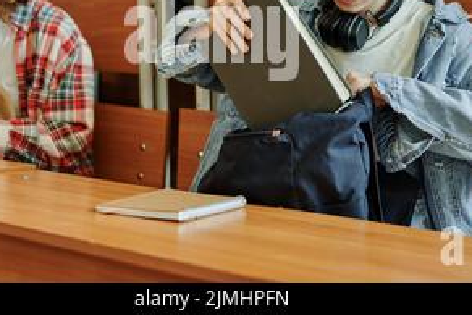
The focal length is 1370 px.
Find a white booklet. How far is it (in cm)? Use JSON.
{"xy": [172, 205], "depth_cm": 231.5}
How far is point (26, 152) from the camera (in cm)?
317.1
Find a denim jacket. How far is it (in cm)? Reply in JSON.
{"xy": [416, 112], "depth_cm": 251.1}
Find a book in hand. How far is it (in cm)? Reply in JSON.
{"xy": [278, 63], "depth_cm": 248.8}
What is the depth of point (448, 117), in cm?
250.3
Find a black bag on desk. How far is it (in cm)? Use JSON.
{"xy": [314, 167], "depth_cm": 237.0}
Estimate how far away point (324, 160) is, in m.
2.36
